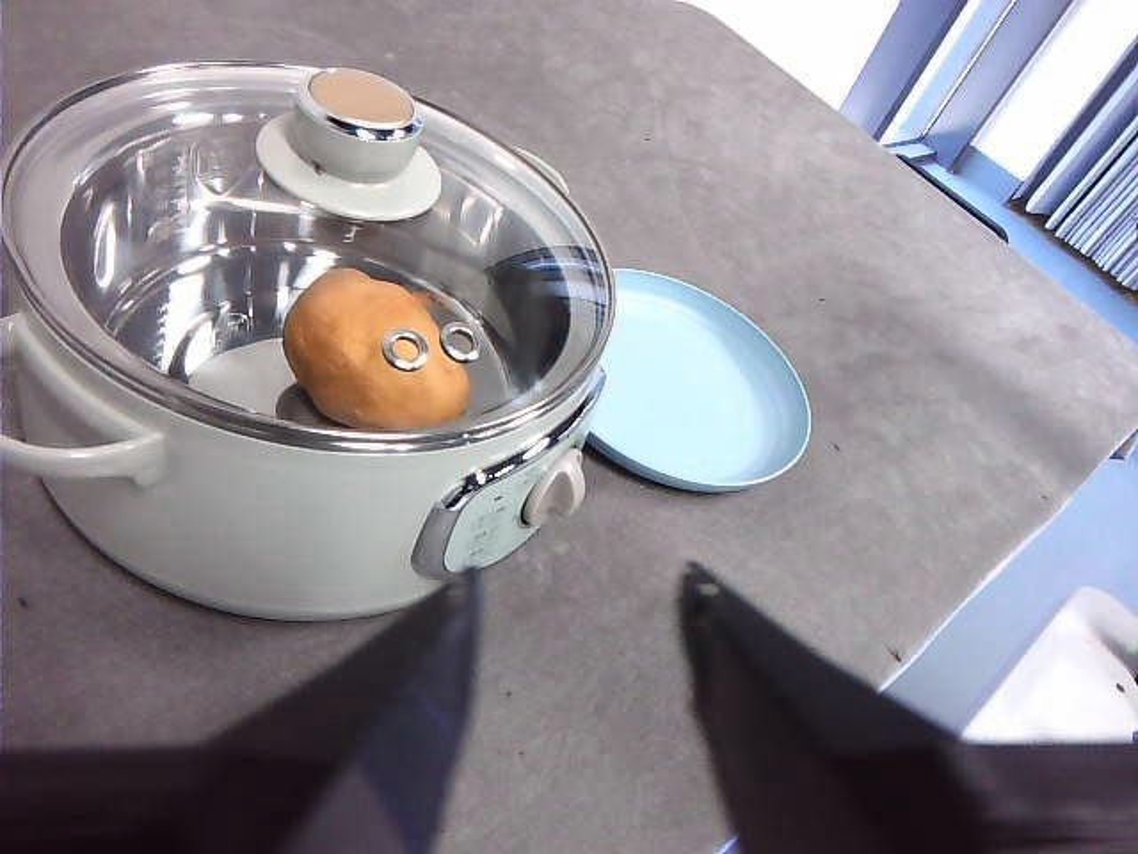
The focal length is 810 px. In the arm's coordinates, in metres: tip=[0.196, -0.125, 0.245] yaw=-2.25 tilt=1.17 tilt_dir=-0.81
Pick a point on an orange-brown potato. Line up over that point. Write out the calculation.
Orange-brown potato: pixel (374, 349)
Where the gripper would land: below the picture
Offset right in the picture ~ -0.052 m
Offset up in the picture ~ 0.189 m
Picture right, in the arm's axes = (cos(yaw), sin(yaw)) = (cos(-2.25), sin(-2.25)) = (-0.628, -0.778)
Picture up, in the arm's axes = (-sin(yaw), cos(yaw)) = (0.778, -0.628)
Move = offset right * picture right + offset up * picture up = -0.052 * (-0.628, -0.778) + 0.189 * (0.778, -0.628) = (0.180, -0.078) m
New position = tip + move = (0.196, -0.125) + (0.180, -0.078) = (0.376, -0.203) m
Distance to move = sqrt(0.180**2 + (-0.078)**2) = 0.196 m
Lined up before moving (within 0.02 m)? 0.196 >= 0.02, so no
